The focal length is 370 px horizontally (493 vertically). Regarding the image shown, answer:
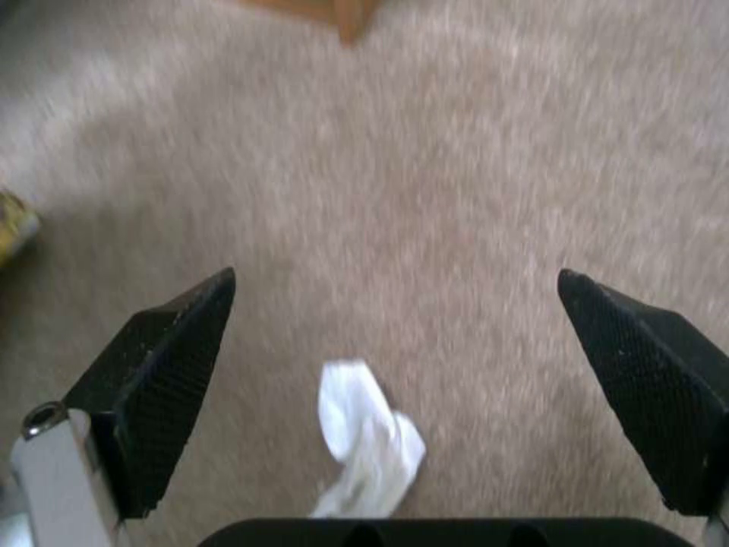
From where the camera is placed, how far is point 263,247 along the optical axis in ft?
0.836

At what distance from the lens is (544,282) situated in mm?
221

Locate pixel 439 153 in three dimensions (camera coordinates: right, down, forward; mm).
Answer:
(54, -66, 267)

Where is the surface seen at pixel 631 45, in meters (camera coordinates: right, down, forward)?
(0.202, -0.129, 0.274)

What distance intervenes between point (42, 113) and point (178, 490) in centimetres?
30.0

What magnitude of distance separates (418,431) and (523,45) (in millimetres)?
239

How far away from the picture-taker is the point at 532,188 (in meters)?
0.246

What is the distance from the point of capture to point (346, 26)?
309 millimetres

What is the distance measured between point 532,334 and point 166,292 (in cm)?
23.5

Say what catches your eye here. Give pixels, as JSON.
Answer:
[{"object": "white tissue", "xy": [367, 442]}]

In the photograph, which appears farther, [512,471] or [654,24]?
[654,24]

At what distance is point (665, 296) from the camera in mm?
209

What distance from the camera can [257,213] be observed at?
0.873ft

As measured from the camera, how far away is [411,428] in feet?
0.630

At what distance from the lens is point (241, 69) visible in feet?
1.057

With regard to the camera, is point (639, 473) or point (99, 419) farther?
point (639, 473)

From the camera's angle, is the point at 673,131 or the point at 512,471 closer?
the point at 512,471

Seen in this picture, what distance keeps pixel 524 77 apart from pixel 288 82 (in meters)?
0.188
